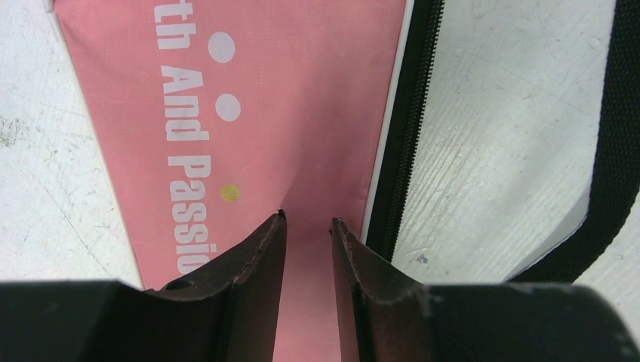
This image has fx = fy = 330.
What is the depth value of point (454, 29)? 0.129 metres
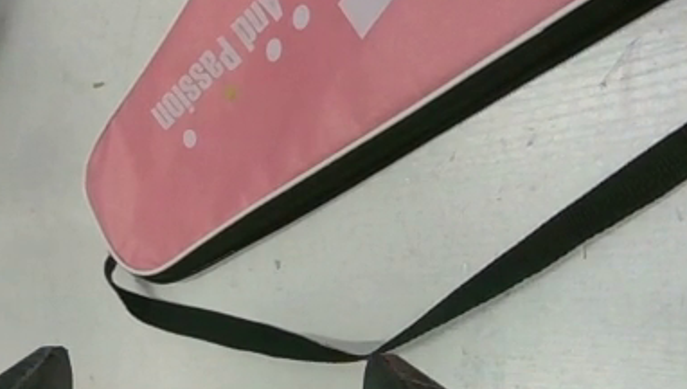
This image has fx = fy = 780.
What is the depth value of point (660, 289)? 0.320 metres
